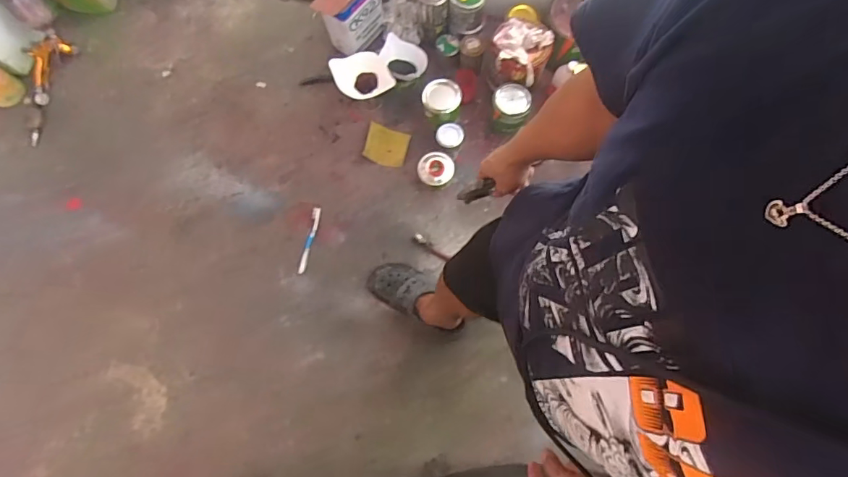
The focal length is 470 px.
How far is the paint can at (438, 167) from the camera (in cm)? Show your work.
Endpoints: (416, 169), (455, 169)
Actual size ~ 11.2 cm
Size in pixels = 455 - 416 = 39 px
Depth = focal length * actual size / size in pixels = 470 * 11.2 / 39 = 135.0 cm
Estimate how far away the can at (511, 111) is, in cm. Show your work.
Endpoints: (511, 83), (511, 133)
Actual size ~ 14.6 cm
Size in pixels = 133 - 83 = 50 px
Depth = focal length * actual size / size in pixels = 470 * 14.6 / 50 = 137.2 cm
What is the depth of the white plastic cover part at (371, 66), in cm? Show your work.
Endpoints: (336, 87), (421, 48)
Actual size ~ 27.8 cm
Size in pixels = sqrt((421 - 336)**2 + (87 - 48)**2) = 94 px
Depth = focal length * actual size / size in pixels = 470 * 27.8 / 94 = 139.0 cm
